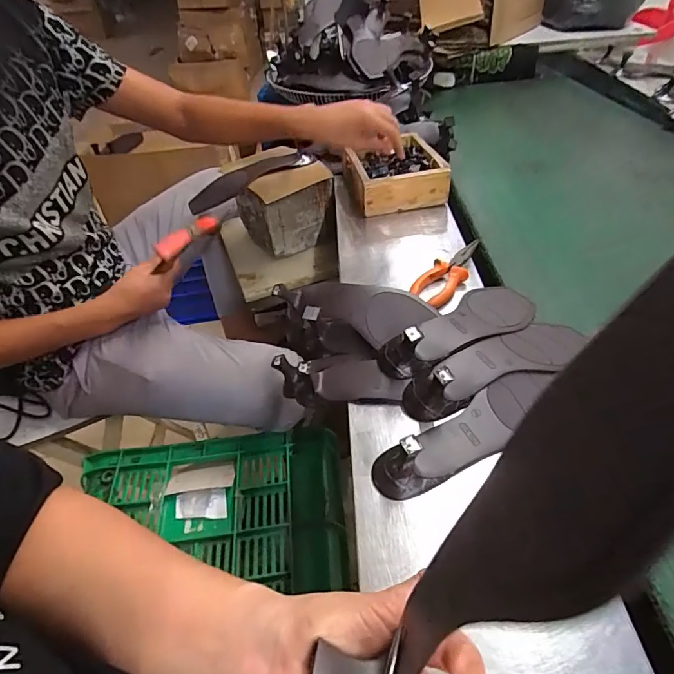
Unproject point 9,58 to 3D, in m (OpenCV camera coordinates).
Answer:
(-0.406, -0.346, 0.543)

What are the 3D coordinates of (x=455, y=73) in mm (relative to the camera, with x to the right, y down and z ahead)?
(382, -851, 1413)

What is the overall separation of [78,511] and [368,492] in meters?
0.234

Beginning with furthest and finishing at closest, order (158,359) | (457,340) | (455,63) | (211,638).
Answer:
(455,63) > (158,359) > (457,340) > (211,638)

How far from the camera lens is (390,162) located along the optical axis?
802 millimetres

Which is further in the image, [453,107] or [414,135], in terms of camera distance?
[453,107]

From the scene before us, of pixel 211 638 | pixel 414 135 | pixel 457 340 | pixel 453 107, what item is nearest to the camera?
pixel 211 638

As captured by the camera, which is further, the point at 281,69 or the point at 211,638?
the point at 281,69

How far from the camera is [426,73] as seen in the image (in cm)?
113.8

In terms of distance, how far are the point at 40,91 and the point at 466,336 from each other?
63.4cm

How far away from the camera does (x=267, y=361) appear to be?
2.037ft

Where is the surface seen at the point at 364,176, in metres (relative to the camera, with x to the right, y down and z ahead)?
(0.046, -0.271, 0.740)

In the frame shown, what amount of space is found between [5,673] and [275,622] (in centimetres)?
11.5

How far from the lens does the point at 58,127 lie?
23.45 inches

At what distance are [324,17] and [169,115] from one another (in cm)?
60.5

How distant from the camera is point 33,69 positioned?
57.3 centimetres

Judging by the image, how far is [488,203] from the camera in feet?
2.647

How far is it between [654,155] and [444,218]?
1.761ft

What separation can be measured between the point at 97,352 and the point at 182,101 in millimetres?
419

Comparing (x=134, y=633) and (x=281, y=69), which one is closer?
(x=134, y=633)

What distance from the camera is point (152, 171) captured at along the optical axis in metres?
1.414

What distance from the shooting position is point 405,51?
3.529 ft

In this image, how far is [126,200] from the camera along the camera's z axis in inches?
57.99
